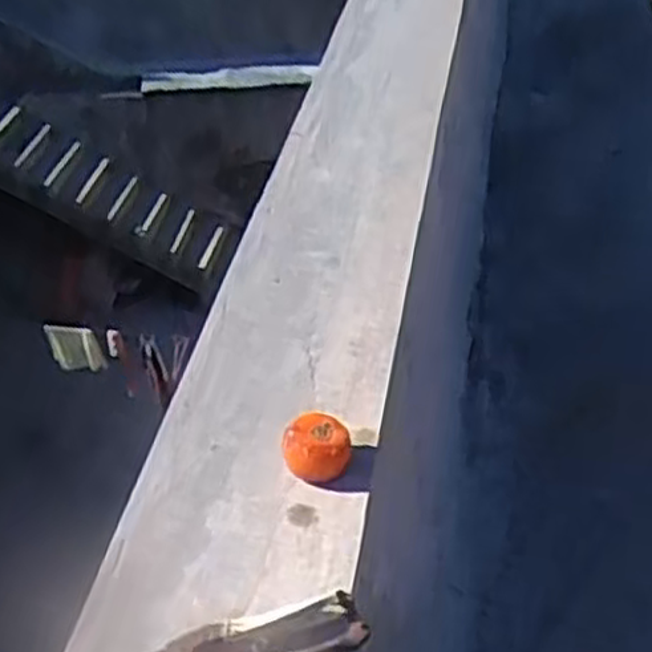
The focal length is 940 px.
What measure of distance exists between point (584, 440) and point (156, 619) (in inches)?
27.53

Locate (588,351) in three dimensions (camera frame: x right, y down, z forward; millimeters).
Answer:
(375, 36, 1347)

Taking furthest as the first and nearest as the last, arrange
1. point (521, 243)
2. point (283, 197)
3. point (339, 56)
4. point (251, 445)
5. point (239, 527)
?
point (521, 243) > point (339, 56) > point (283, 197) > point (251, 445) > point (239, 527)

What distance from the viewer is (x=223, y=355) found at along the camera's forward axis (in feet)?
2.789

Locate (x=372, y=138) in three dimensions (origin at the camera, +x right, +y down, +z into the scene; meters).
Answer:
(0.056, -0.228, 1.157)

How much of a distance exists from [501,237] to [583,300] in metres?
0.178

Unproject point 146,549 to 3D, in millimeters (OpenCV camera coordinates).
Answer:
(-133, 166, 687)

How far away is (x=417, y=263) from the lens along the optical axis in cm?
104.3

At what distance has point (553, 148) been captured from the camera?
170.1 centimetres

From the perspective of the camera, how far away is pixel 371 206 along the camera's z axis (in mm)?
1053

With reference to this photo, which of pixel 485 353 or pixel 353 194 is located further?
pixel 485 353

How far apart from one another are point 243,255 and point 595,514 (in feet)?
1.633

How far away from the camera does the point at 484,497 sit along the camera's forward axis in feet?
3.597

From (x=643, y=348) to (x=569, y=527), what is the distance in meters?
0.392

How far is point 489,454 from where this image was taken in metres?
1.166

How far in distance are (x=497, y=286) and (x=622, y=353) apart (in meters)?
0.214

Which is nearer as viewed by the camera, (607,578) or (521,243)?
(607,578)

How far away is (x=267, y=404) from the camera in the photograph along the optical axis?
31.79 inches

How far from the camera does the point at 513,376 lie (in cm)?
127.0

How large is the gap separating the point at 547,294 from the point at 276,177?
0.546 meters

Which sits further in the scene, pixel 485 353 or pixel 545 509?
pixel 485 353

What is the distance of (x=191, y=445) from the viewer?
778 mm

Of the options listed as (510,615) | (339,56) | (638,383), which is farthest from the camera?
(339,56)
